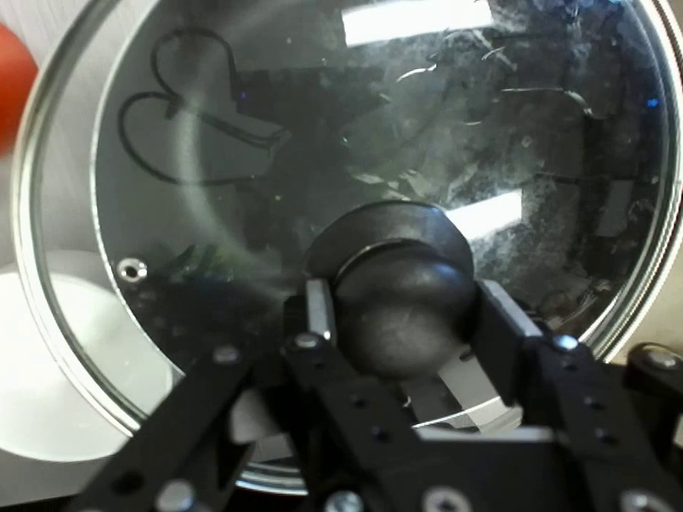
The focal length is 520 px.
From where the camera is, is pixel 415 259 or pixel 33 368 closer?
pixel 415 259

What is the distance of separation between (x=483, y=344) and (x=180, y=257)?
0.110 m

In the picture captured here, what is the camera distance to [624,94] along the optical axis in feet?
0.664

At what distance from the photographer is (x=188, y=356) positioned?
195 mm

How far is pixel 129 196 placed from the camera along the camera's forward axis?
7.10 inches

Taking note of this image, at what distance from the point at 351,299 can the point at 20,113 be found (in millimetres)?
210

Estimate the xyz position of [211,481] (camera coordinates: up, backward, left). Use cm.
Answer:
(-4.2, -9.5, 2.4)

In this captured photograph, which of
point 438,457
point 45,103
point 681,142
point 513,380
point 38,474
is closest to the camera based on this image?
point 438,457

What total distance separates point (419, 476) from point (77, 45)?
0.163 meters

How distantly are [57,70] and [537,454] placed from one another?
0.174 m

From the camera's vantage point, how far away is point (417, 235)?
6.67 inches

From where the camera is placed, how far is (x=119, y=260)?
18.3 centimetres

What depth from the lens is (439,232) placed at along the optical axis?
17.3 cm

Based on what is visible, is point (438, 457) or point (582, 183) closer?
point (438, 457)

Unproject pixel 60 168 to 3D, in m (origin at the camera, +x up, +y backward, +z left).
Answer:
(0.053, -0.309, 0.172)

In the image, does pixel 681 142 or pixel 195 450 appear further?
pixel 681 142

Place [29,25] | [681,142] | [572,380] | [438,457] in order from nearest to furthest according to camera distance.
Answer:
[438,457], [572,380], [681,142], [29,25]

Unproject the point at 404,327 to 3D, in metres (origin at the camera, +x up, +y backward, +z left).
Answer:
(-0.021, -0.157, -0.019)

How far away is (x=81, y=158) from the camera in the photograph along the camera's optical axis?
0.308 metres

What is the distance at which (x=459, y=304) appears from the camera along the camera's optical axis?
160 millimetres

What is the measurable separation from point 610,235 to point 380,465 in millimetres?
178

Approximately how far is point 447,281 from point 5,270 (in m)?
0.234

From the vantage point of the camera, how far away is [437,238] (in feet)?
0.564
